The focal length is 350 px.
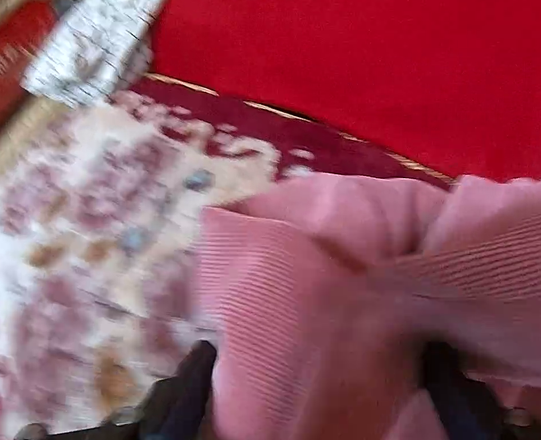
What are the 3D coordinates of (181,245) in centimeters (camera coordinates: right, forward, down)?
(-6.4, 24.8, 1.8)

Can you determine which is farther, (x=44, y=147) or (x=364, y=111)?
(x=44, y=147)

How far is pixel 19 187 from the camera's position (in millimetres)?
427

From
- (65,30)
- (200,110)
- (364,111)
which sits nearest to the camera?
(364,111)

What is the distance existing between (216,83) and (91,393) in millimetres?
378

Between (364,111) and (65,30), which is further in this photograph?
(65,30)

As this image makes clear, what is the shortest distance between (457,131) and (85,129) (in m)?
0.486

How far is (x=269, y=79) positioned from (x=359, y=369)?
13.81 inches

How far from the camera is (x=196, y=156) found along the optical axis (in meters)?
0.315

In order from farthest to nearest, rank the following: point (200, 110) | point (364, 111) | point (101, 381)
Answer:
1. point (200, 110)
2. point (364, 111)
3. point (101, 381)

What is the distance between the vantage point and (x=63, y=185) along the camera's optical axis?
0.380 m

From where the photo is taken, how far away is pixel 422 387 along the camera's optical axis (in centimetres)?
8.3

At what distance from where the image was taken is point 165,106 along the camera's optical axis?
425 mm

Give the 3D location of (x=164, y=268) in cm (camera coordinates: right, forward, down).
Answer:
(-7.6, 24.0, 3.3)

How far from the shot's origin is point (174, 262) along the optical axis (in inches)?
9.48

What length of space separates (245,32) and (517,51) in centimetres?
30.7

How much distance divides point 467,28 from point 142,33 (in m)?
0.515

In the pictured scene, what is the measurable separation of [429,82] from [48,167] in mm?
481

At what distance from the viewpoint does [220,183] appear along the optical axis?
0.280 meters

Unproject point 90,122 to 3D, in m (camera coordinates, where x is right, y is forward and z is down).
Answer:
(-0.280, 0.477, -0.152)

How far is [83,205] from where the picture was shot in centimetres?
33.0

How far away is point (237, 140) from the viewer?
31.5 cm

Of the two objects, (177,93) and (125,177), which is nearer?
(125,177)
